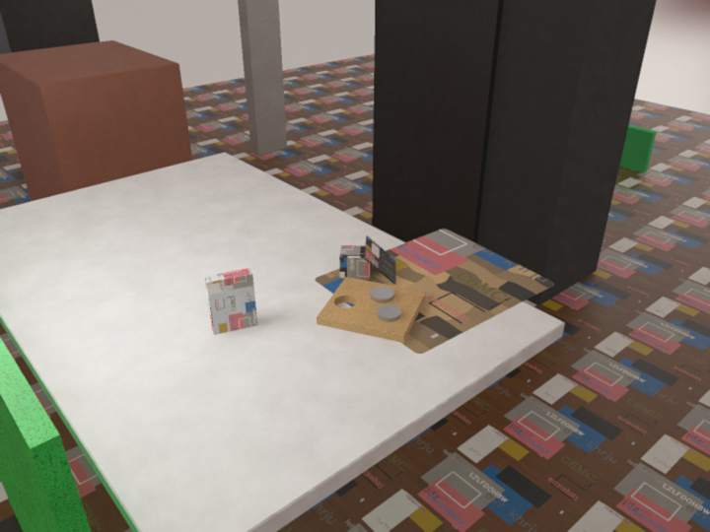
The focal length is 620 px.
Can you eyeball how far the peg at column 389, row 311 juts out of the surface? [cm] approximately 0.8 centimeters
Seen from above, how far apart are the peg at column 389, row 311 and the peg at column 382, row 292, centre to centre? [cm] approximately 5.3 centimeters
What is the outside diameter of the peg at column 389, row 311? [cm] approximately 3.7 centimeters
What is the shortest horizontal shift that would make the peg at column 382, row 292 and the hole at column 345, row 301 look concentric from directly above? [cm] approximately 6.1 centimeters
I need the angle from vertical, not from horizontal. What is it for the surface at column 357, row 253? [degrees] approximately 88 deg
